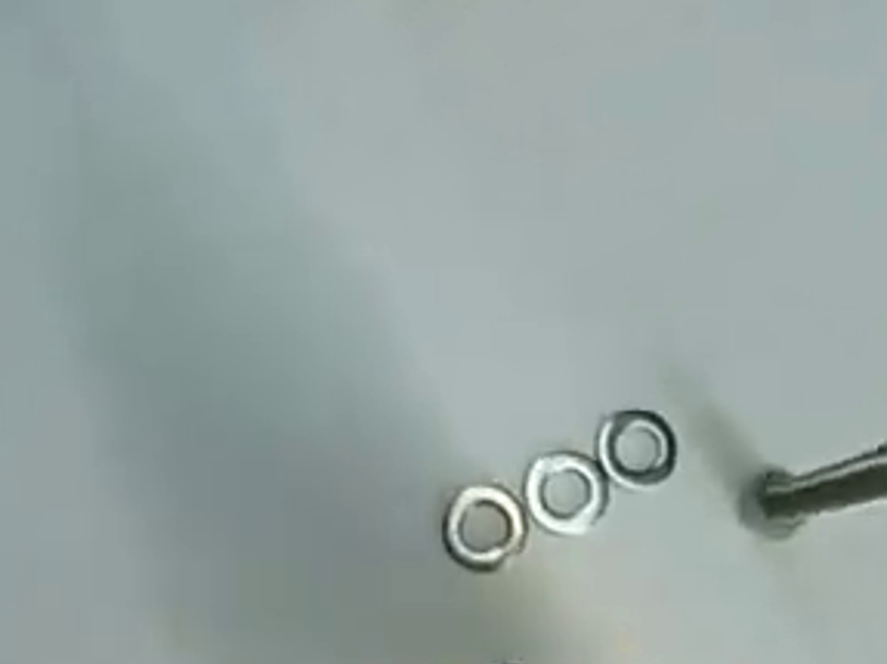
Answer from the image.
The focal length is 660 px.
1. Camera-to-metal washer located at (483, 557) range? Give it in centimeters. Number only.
14.5
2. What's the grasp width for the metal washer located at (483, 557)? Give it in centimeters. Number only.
1.9
